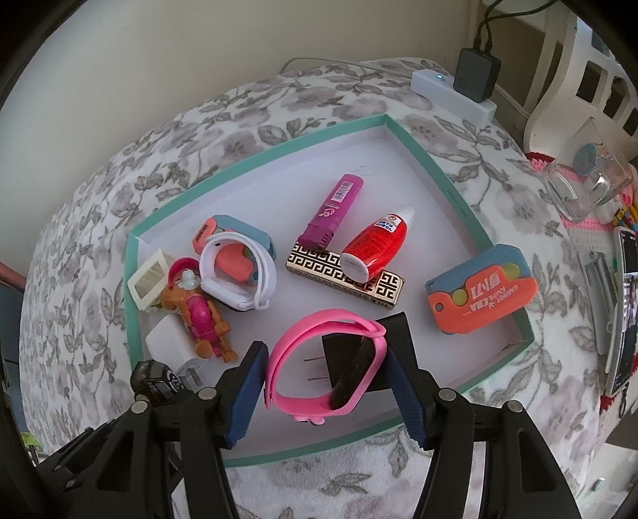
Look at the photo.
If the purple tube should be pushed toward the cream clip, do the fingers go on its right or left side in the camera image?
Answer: right
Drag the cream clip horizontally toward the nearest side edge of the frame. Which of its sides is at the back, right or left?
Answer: right
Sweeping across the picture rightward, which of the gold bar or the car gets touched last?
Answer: the gold bar
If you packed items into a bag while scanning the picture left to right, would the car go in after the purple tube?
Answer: no
